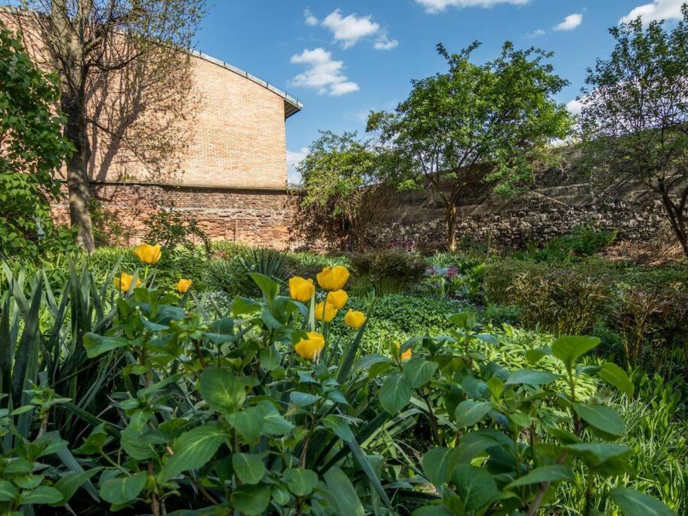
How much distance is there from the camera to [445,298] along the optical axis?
6053 millimetres

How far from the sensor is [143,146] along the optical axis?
42.7 feet

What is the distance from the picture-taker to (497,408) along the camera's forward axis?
0.67m

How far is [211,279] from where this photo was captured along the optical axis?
21.6ft

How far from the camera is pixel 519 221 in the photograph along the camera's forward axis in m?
11.9

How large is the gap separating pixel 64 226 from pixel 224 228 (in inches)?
409

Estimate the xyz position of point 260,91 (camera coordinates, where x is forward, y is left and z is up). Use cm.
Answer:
(1577, 322, 650)

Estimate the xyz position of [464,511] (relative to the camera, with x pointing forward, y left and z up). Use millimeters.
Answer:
(608, -184, -385)

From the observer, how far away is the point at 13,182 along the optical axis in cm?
463

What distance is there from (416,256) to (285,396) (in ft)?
22.1

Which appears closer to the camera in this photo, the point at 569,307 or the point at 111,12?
the point at 569,307

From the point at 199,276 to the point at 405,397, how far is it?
638 centimetres

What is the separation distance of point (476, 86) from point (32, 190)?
1085cm

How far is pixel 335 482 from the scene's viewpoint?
1.05 m

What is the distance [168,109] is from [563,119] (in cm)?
1262

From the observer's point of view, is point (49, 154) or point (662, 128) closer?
point (49, 154)

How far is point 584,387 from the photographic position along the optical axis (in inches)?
94.6

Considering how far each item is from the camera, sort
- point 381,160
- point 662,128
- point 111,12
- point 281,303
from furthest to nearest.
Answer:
point 381,160 → point 111,12 → point 662,128 → point 281,303

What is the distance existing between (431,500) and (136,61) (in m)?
15.3

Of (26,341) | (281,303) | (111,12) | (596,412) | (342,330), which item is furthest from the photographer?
(111,12)

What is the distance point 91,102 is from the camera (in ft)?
43.1

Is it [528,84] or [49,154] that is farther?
[528,84]

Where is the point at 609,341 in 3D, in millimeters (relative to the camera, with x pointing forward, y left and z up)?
(3773, -2530, -799)
